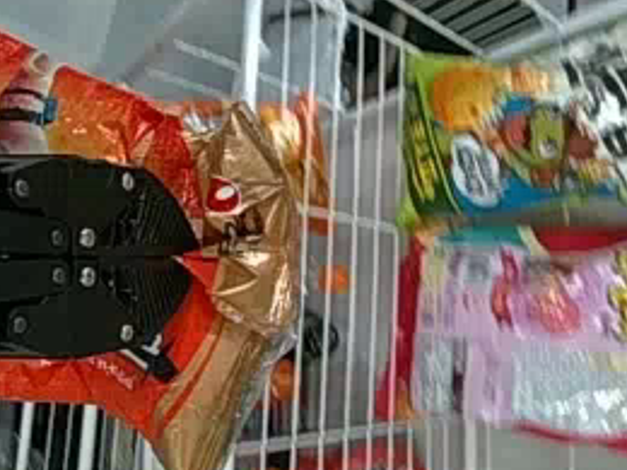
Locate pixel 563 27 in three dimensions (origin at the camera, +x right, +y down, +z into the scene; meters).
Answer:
(0.211, -0.175, 0.431)

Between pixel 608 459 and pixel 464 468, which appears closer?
pixel 608 459

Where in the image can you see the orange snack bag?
(247, 249)

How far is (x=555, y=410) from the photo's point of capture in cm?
34.4

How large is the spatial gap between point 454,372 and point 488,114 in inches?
7.59

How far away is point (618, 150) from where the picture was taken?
350 mm

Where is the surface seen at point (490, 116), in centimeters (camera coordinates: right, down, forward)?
(13.2, -8.8, 38.3)

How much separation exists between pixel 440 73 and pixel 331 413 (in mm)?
375

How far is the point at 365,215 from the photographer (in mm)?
611

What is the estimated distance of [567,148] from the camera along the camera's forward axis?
361mm

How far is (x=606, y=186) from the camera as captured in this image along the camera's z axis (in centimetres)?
35.4

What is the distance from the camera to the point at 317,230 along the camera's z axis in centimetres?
60.0

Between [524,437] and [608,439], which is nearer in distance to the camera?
[608,439]

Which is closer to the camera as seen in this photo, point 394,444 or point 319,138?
point 394,444

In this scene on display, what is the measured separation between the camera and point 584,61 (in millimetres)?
377

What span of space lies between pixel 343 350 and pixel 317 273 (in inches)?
3.62

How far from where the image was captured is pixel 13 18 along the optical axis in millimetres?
1156

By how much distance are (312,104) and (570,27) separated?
275mm
